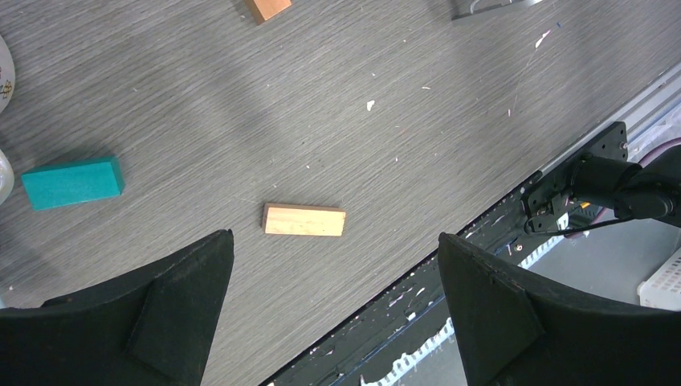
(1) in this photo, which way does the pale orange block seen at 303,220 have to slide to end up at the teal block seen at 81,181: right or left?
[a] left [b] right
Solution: a
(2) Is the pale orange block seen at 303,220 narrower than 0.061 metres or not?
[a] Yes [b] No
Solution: a
